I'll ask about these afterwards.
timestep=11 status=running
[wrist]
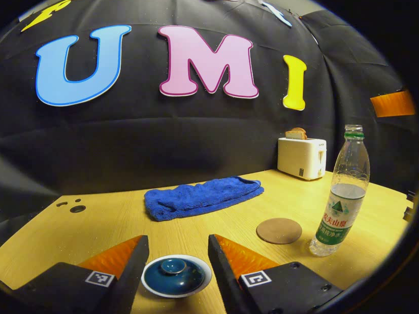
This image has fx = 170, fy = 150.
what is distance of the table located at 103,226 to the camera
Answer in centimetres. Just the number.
28.3
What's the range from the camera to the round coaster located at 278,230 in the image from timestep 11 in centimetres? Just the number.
26.4
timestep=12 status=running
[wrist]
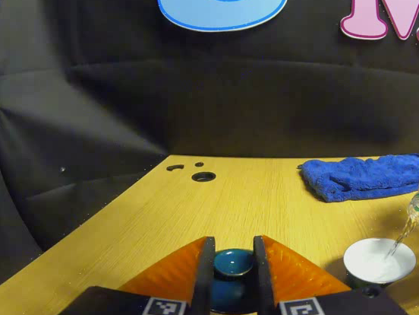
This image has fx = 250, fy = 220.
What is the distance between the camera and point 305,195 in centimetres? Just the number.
42.8
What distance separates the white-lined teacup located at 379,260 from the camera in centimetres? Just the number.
19.2
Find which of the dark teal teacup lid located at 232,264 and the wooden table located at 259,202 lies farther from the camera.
wooden table
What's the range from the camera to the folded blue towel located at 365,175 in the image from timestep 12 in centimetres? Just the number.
40.6
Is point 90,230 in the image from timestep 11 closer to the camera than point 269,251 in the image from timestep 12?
no
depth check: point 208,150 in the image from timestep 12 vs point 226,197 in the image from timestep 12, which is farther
point 208,150 in the image from timestep 12
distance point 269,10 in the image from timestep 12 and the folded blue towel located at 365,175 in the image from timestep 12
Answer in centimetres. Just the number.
42.3
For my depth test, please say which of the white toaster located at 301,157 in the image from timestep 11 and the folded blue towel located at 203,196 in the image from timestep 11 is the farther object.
white toaster
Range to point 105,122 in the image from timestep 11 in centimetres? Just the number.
37.1
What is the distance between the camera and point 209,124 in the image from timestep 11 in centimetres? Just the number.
49.1
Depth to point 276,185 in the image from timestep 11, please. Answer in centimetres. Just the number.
50.2
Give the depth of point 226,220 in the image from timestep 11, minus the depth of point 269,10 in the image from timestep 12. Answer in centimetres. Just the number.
-5.0
